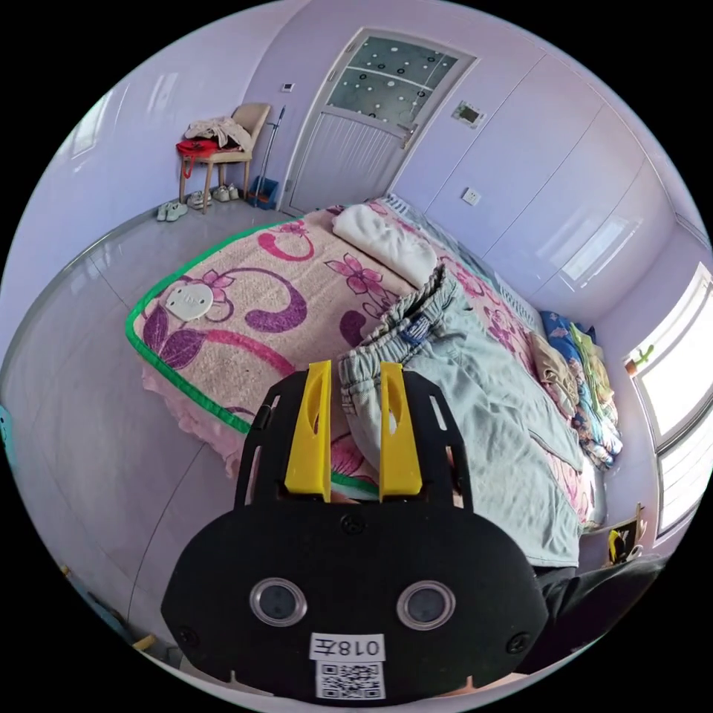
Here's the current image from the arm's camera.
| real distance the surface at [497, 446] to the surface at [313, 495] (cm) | 43.7 |
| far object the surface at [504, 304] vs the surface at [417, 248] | surface at [504, 304] |
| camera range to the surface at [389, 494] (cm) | 6.2 |
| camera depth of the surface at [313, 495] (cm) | 6.1 |
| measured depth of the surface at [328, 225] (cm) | 55.6 |
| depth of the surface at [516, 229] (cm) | 123.6 |
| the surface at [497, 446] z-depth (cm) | 35.1 |
